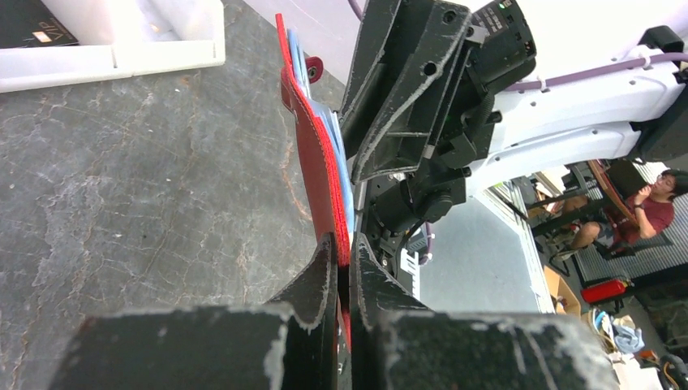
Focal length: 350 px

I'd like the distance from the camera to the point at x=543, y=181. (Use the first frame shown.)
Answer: 53 in.
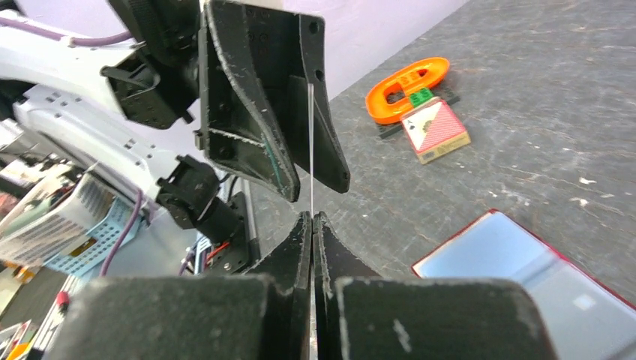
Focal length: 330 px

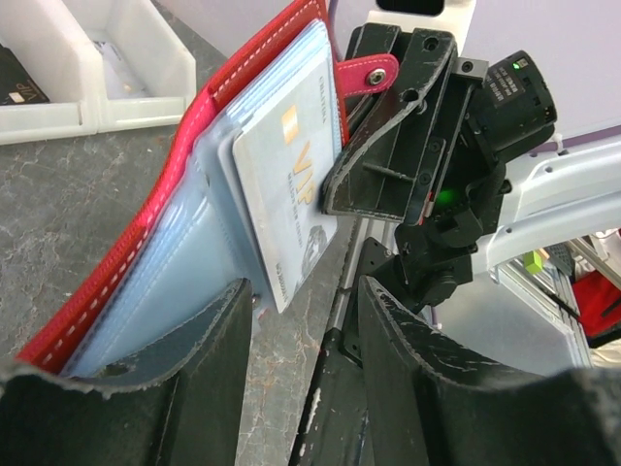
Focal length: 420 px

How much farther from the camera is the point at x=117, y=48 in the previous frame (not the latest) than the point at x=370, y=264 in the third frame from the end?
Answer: 9 in.
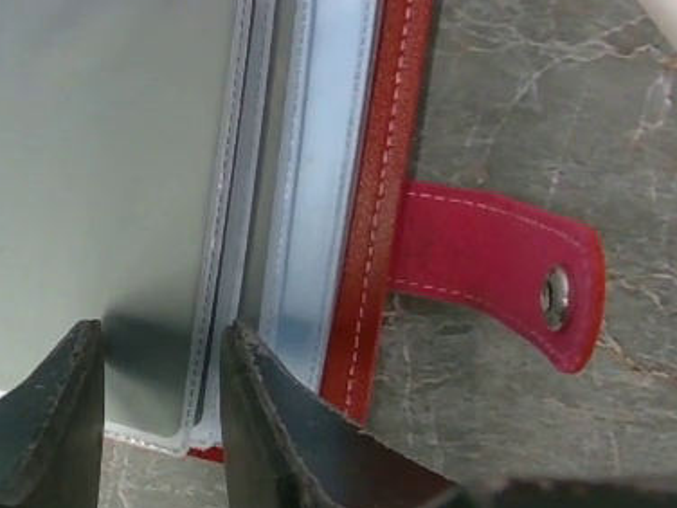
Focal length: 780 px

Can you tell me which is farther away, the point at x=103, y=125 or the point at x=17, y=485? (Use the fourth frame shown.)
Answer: The point at x=103, y=125.
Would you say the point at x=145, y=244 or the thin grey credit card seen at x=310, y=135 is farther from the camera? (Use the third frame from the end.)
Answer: The point at x=145, y=244.
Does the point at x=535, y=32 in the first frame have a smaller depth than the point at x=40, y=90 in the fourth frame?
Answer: No.
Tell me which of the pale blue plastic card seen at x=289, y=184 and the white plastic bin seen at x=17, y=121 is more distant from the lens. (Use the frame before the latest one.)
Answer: The white plastic bin.
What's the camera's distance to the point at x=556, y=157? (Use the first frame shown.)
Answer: 16 in.
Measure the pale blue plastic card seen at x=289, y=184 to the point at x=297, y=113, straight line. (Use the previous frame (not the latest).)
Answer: 1 in.
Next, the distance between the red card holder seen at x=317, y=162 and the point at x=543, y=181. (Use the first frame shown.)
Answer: 56 in.
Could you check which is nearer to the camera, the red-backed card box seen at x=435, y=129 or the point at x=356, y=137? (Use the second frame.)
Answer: The red-backed card box seen at x=435, y=129.
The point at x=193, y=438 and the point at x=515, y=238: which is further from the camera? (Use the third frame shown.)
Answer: The point at x=515, y=238.
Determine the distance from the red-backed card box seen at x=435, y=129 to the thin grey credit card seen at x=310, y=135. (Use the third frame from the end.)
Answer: 11 in.
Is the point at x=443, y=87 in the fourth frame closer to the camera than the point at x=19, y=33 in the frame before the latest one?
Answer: Yes.
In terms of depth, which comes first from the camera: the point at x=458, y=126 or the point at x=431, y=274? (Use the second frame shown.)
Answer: The point at x=431, y=274.
